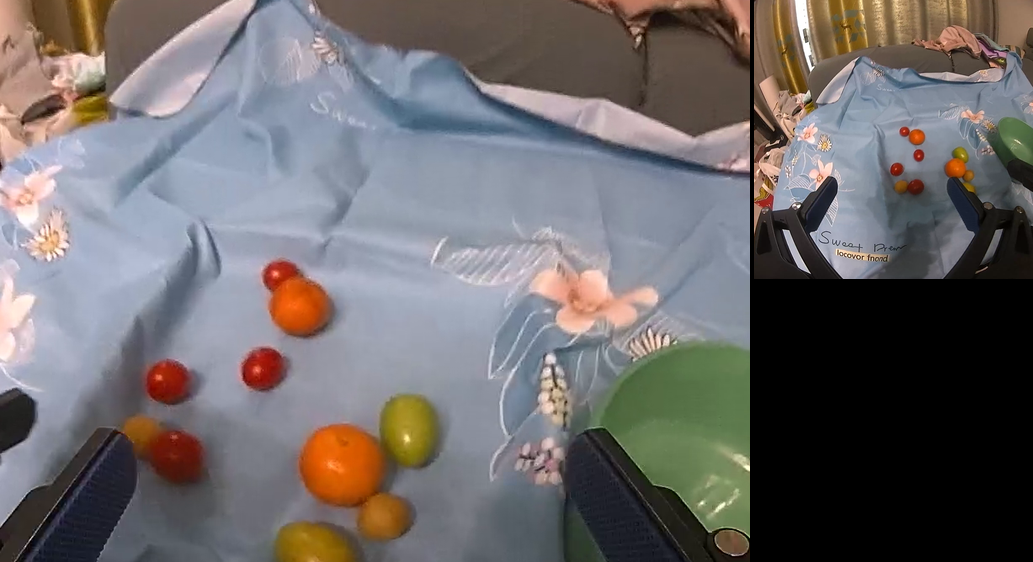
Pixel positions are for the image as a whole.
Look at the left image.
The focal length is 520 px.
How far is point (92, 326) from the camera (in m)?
0.364
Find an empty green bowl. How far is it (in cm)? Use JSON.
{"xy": [742, 462], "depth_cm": 25.3}
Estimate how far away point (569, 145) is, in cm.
58.1
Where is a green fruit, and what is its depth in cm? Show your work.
Pixel: (407, 427)
Endpoints: (409, 394), (409, 468)
Size in pixels = 468 - 394 = 74 px
Actual size: about 4.2 cm
Distance = focal length * actual size / size in pixels = 520 * 4.2 / 74 = 29.5 cm
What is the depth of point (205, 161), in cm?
54.4
